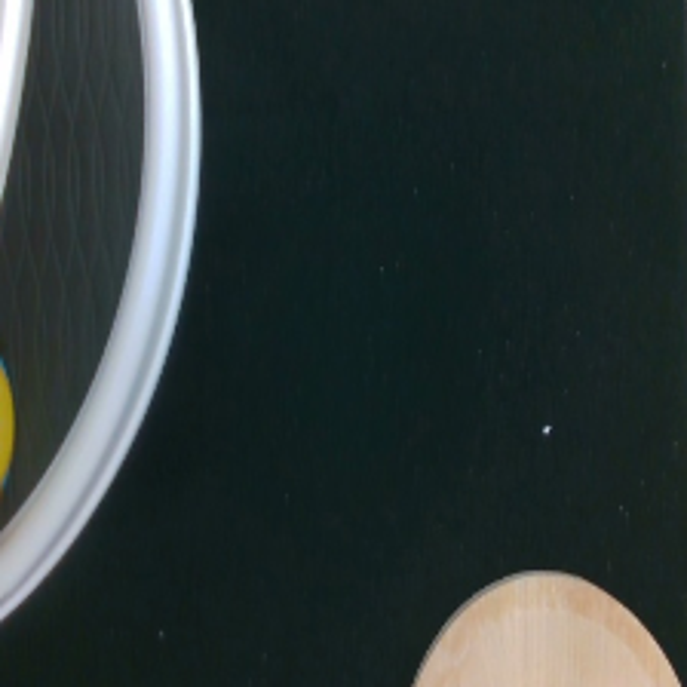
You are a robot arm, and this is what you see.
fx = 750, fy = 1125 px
Prompt: In this picture, how far from the camera is the spot at x=148, y=642, in m? Leave out the unit.
Response: 0.297

Prompt: In this picture, how far from the camera is the spot at x=473, y=268, in m? Leave out the unit.
Response: 0.303

Prompt: In this picture, how far from the camera is the spot at x=200, y=200, in m? Leave out the unit.
Response: 0.303

Prompt: In this picture, how far from the camera is the spot at x=167, y=479, in m? Leave out the unit.
Response: 0.299

Prompt: In this picture, how far from the camera is the spot at x=185, y=412, in m? Leave out the unit.
Response: 0.300

Prompt: In this picture, how far from the camera is the spot at x=406, y=360, in m? Leave out the unit.
Response: 0.302

Prompt: How much distance separates the camera from the spot at x=210, y=81, in m? Leave out the unit.
Response: 0.305

